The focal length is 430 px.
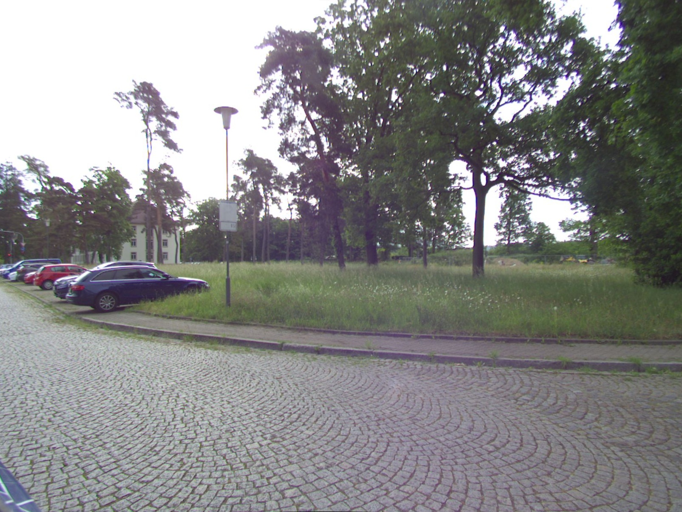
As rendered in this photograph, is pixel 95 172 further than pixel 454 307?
Yes

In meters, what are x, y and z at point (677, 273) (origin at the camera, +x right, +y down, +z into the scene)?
(14.29, 0.73, 18.60)

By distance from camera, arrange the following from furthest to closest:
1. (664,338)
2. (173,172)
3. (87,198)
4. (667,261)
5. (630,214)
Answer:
(173,172)
(87,198)
(630,214)
(667,261)
(664,338)

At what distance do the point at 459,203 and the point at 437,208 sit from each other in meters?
1.65

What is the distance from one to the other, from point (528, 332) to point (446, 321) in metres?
1.53

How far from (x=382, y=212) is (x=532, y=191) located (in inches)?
709

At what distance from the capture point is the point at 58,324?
1111 centimetres

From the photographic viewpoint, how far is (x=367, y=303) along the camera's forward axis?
9861 millimetres

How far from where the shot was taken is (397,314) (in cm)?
957

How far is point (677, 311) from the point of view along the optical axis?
9.85m

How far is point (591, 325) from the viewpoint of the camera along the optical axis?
8.37 m

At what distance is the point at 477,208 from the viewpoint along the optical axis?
2358 cm

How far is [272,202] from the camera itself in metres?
76.7

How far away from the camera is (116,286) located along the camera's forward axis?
44.3 feet

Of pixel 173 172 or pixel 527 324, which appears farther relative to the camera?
pixel 173 172

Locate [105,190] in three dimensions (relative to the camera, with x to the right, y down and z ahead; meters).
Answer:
(-43.33, -11.58, 76.65)

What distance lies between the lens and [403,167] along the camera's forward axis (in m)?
19.9

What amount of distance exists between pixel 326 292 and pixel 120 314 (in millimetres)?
6470

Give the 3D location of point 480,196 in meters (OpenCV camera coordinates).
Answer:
(7.57, -3.18, 23.46)

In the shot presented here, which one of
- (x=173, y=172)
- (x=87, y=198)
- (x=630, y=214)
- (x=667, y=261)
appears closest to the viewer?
(x=667, y=261)

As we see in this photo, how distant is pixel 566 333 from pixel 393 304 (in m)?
3.33

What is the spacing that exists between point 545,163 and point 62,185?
66.4 meters

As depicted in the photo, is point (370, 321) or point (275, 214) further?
point (275, 214)
